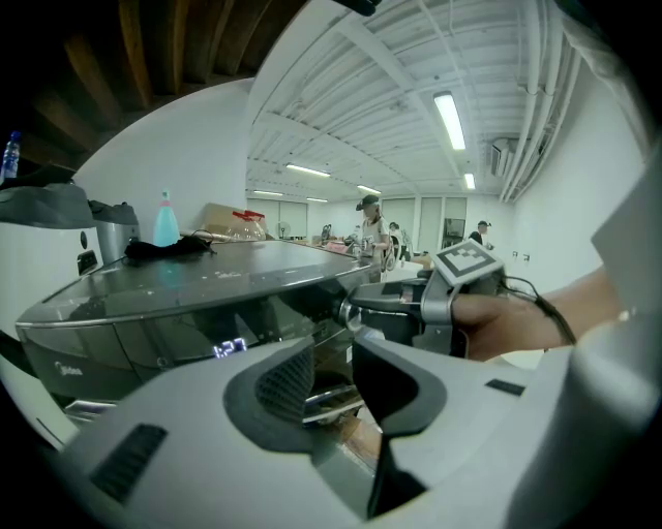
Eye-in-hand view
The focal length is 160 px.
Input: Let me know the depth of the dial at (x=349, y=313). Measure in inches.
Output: approx. 8.5 in
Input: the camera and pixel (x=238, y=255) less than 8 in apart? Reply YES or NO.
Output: NO
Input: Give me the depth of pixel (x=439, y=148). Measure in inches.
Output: approx. 86.1 in
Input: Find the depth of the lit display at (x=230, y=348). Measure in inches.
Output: approx. 4.9 in
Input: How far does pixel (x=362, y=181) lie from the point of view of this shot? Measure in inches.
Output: approx. 184.1 in
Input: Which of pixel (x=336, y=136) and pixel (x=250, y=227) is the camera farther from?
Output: pixel (x=336, y=136)
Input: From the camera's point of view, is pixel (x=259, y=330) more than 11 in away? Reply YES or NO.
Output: NO
